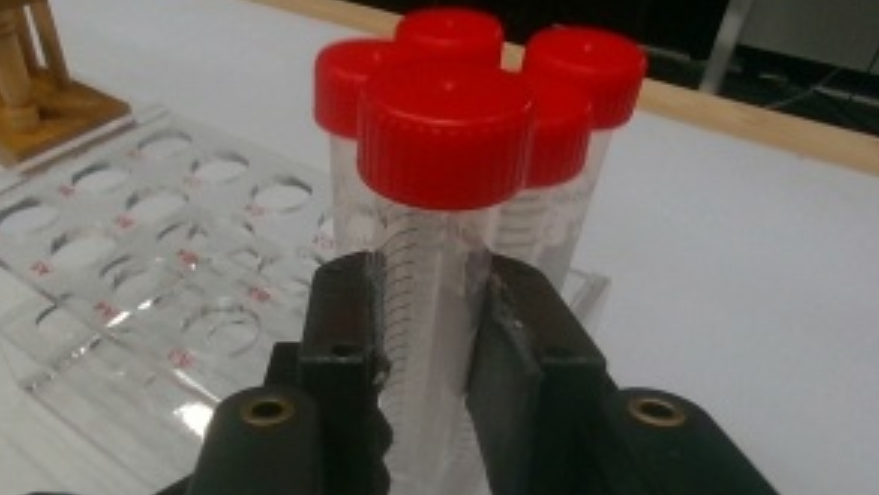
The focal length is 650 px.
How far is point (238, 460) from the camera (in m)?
0.06
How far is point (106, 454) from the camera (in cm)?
19.7
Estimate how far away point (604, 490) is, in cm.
7.1
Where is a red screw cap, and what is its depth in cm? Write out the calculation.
Location: (451, 34)
Edge pixels: (397, 27), (501, 39)
Size in pixels = √((501 - 397)² + (39 - 27)²) = 105 px
True size ≈ 2.0 cm
Distance from the camera = focal length × true size / size in pixels = 650 × 2.0 / 105 = 12.4 cm
